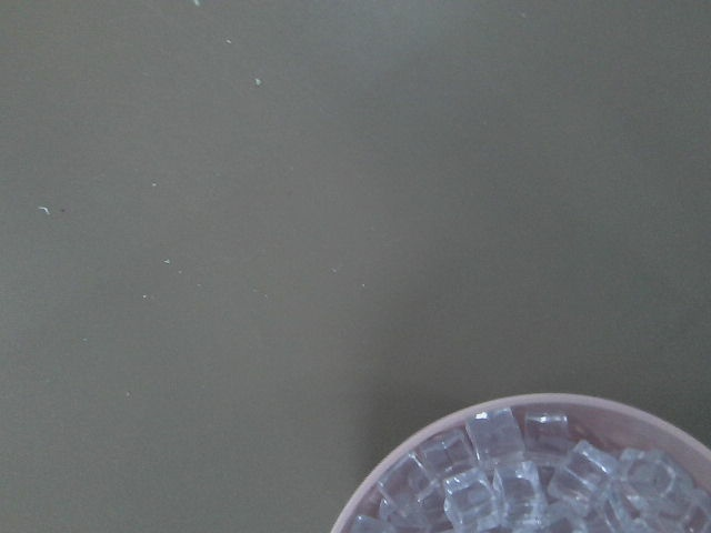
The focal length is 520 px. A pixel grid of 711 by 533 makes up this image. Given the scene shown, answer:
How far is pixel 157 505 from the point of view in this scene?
11.76 inches

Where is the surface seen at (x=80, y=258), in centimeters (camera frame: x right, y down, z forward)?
(-16.9, -0.7, 31.7)

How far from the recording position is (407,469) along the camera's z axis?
0.251m

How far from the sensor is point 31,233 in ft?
1.047

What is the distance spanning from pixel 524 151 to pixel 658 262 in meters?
0.105

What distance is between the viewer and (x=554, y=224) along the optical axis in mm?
317

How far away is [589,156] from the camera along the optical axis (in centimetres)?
32.2

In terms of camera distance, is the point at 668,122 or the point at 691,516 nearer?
the point at 691,516

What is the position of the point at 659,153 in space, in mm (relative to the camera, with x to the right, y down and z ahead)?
(189, -72, 322)

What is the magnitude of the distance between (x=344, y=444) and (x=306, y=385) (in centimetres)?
4.1

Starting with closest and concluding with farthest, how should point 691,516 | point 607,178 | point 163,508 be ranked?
point 691,516, point 163,508, point 607,178

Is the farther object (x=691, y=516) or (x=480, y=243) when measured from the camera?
(x=480, y=243)

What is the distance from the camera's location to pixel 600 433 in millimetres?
243

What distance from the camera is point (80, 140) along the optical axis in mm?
326

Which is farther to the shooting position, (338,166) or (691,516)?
(338,166)

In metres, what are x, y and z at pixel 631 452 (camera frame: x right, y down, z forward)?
(0.129, 0.086, 0.241)

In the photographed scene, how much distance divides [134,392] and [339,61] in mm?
240

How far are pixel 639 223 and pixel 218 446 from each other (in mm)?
287

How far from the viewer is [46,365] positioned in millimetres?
309

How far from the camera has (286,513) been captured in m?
0.298

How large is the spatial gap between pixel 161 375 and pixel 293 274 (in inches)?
3.88

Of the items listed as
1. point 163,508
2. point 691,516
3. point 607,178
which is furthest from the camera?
point 607,178

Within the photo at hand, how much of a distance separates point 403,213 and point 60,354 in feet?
0.735
